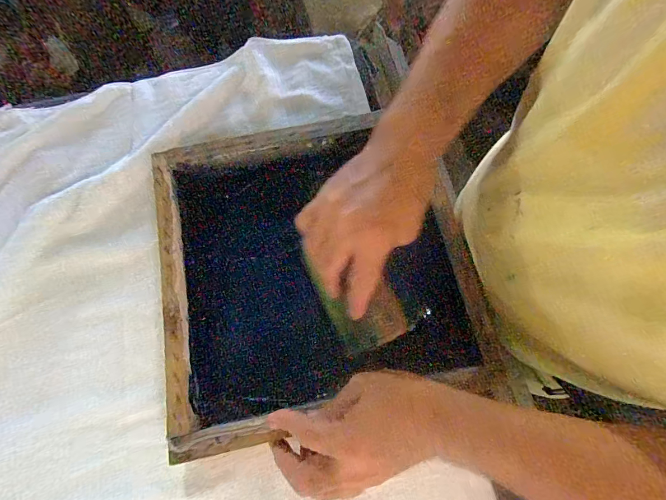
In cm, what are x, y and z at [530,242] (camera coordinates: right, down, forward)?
(16.1, -0.6, 28.8)

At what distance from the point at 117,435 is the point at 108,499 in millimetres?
57

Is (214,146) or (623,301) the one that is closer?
(623,301)

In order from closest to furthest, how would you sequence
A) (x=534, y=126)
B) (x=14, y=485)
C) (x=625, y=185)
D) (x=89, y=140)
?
(x=625, y=185), (x=534, y=126), (x=14, y=485), (x=89, y=140)

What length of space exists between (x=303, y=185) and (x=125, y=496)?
377 millimetres

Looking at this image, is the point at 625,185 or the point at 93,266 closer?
the point at 625,185

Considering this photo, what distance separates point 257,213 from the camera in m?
0.430

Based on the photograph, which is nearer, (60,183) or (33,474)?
(33,474)

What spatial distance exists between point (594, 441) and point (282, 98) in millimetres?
509

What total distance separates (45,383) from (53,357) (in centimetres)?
2.8

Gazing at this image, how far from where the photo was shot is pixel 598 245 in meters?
0.233

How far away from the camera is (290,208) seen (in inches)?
17.10

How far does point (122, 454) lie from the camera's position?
36.4 cm

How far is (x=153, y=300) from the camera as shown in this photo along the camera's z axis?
420mm

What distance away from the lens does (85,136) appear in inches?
19.44

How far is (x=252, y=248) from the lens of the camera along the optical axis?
421 millimetres

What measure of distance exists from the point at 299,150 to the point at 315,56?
19.2 cm

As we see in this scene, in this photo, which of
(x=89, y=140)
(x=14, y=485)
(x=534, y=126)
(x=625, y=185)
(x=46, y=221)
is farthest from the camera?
(x=89, y=140)

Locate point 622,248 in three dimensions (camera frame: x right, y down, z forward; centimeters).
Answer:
(17.9, -0.1, 21.8)

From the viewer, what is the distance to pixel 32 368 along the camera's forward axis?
1.304ft

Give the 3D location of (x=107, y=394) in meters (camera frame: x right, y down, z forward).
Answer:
(-0.247, 0.157, 0.385)

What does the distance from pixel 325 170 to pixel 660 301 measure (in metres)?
0.330

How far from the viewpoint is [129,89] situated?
1.711 feet
